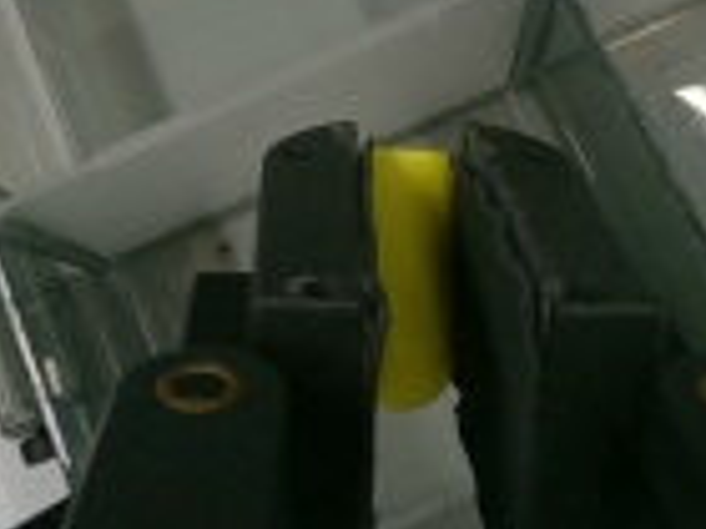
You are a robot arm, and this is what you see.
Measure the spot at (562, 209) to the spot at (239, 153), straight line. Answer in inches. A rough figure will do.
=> About 2 inches
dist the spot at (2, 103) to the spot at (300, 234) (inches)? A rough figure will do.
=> About 4 inches
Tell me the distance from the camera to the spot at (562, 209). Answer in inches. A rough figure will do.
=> About 3 inches
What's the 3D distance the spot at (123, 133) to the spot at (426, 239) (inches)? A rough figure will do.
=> About 3 inches
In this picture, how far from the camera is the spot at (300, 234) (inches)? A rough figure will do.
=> About 3 inches
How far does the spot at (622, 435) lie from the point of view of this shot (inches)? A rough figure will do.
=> About 3 inches
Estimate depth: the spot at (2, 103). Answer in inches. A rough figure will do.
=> About 6 inches
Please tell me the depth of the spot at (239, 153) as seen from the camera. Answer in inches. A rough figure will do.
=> About 5 inches
